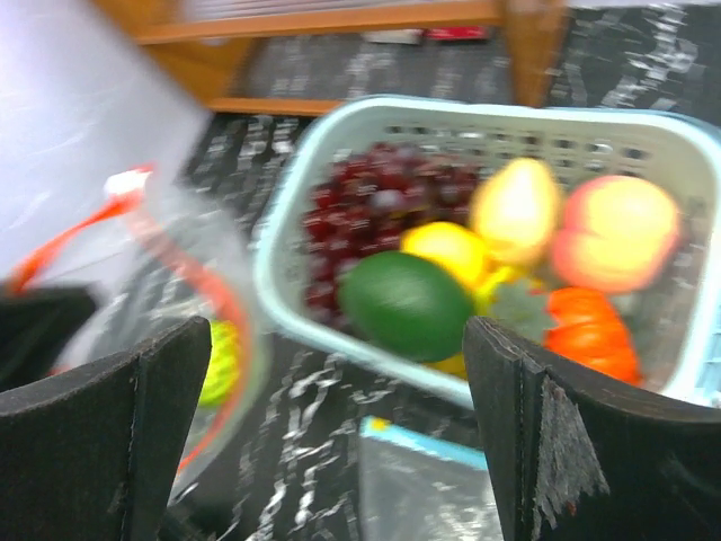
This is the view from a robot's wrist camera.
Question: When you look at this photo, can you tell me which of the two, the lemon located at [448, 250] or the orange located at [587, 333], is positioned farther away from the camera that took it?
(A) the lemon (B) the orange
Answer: (A)

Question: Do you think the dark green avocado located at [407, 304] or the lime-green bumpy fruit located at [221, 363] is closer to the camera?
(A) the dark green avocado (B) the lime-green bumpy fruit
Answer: (B)

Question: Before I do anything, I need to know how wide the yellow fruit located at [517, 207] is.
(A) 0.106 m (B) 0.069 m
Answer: (B)

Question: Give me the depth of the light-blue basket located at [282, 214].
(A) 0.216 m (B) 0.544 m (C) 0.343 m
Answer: (C)

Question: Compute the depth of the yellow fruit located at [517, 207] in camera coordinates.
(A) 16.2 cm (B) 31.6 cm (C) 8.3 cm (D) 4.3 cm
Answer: (B)

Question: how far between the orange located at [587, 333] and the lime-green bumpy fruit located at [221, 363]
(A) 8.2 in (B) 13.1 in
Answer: (A)

